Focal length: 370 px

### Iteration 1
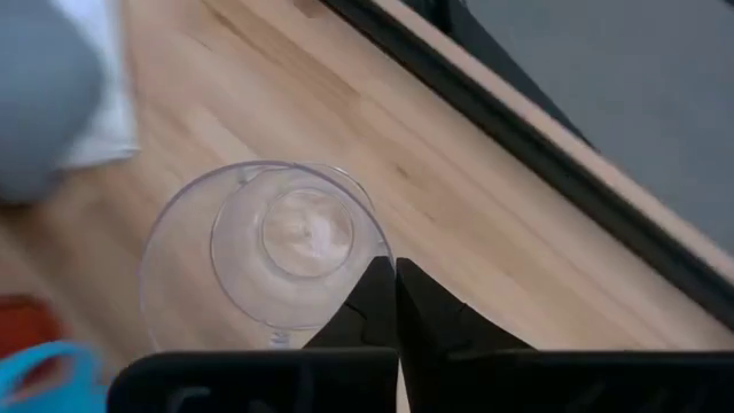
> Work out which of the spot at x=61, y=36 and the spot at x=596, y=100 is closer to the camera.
Closer: the spot at x=61, y=36

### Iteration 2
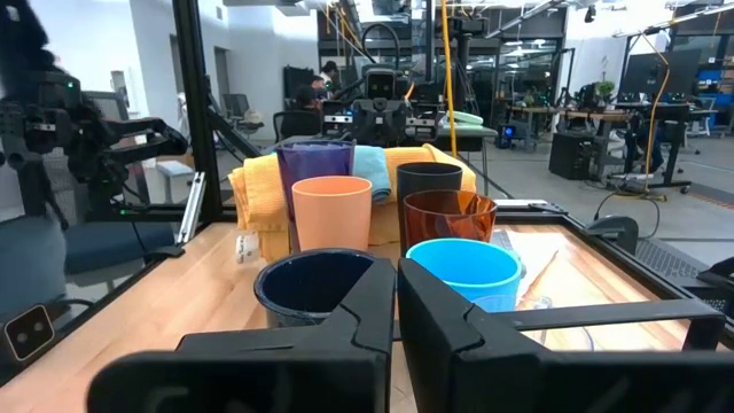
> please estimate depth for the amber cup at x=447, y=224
34.8cm.
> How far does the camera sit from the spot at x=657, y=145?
The depth is 468.2cm.
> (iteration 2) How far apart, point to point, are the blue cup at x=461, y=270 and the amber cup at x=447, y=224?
I get 4.5cm.
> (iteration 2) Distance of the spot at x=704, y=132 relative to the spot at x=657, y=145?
approx 199.8cm
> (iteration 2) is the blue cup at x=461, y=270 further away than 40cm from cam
nope
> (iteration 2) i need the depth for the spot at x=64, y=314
The camera is 43.5cm from the spot at x=64, y=314.
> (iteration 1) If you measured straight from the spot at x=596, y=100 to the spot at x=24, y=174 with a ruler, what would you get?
roughly 132.7cm
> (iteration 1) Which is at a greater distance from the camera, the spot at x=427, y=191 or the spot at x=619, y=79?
The spot at x=619, y=79 is deeper.
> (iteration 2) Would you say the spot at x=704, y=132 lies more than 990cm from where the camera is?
nope
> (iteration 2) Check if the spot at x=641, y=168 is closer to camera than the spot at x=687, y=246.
nope
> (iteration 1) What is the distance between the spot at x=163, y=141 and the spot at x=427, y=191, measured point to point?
About 23.1cm.
